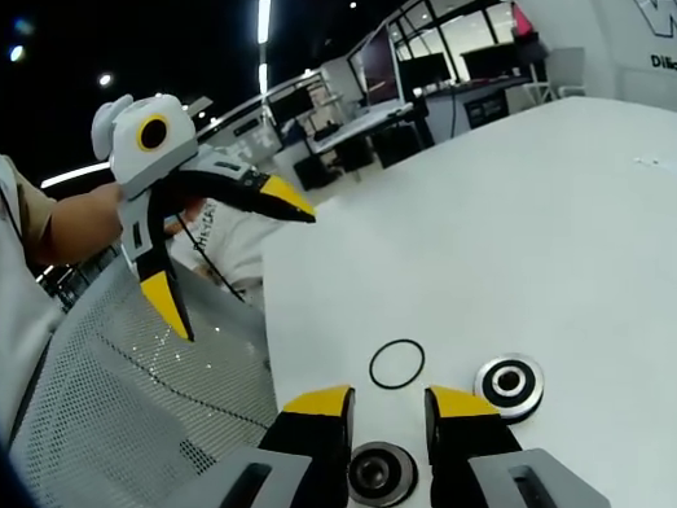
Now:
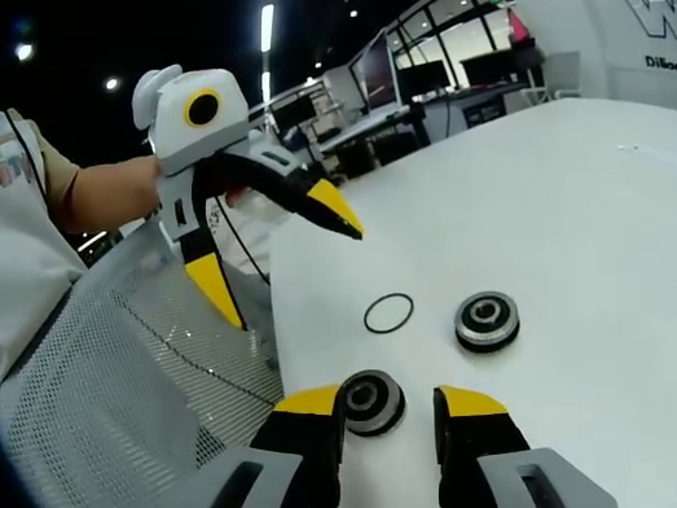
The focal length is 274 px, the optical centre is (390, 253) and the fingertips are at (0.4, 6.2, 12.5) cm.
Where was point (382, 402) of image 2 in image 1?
[395, 481]
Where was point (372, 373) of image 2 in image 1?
[380, 447]
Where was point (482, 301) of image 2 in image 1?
[505, 367]
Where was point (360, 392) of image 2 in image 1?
[369, 469]
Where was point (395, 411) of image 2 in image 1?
[408, 488]
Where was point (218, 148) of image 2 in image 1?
[172, 168]
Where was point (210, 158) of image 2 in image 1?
[165, 178]
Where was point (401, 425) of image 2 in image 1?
[414, 495]
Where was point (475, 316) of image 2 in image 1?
[498, 385]
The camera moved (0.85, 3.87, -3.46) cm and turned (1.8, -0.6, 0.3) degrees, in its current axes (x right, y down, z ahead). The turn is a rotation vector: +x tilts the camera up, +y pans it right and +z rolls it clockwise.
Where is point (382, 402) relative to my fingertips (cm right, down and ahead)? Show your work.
In image 1: (395, 481)
Lens distortion: too large to triangulate
Depth by eye ≈ 13.8 cm
Right of the camera ≈ -0.4 cm
Down from the camera ≈ 8.3 cm
Offset = (right, down, depth) − fingertips = (-0.4, 8.3, 13.8) − (0.4, 6.2, 12.5) = (-0.8, 2.1, 1.3) cm
If I closed now, would that point be between the fingertips? no
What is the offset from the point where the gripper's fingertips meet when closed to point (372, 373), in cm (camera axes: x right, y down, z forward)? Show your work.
In image 1: (380, 447)
Lens distortion: too large to triangulate
Depth by eye ≈ 15.8 cm
Right of the camera ≈ -1.1 cm
Down from the camera ≈ 7.4 cm
Offset = (right, down, depth) − fingertips = (-1.1, 7.4, 15.8) − (0.4, 6.2, 12.5) = (-1.5, 1.2, 3.3) cm
If I closed now, would that point be between the fingertips? no
